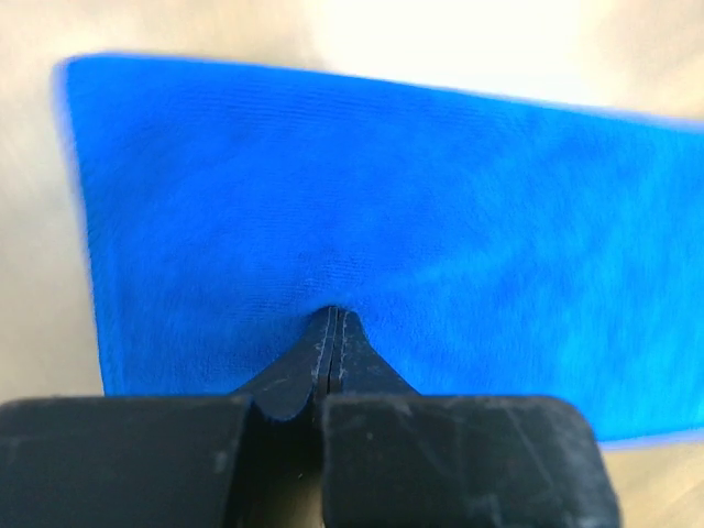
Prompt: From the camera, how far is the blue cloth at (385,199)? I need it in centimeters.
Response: 13.6 centimeters.

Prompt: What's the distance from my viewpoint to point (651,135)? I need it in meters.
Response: 0.151 meters.

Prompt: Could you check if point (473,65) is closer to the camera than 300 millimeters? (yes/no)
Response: Yes.

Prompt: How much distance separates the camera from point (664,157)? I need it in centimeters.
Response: 15.6 centimeters.

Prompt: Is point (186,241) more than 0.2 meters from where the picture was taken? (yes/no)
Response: No.

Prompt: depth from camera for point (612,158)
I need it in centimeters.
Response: 15.1 centimeters.

